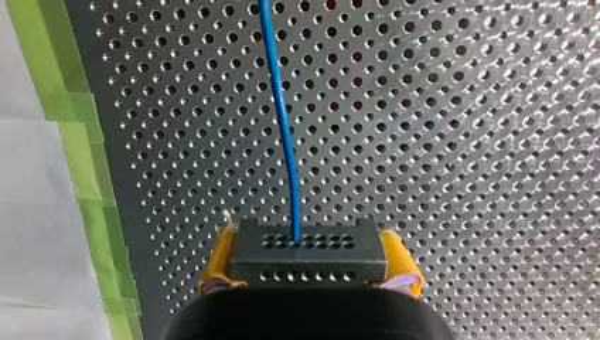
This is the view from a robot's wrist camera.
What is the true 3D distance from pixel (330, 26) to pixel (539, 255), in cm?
29.4
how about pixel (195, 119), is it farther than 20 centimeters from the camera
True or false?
true
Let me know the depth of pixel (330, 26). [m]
0.336
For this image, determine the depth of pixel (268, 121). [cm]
37.5
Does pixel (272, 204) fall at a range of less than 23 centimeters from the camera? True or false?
false
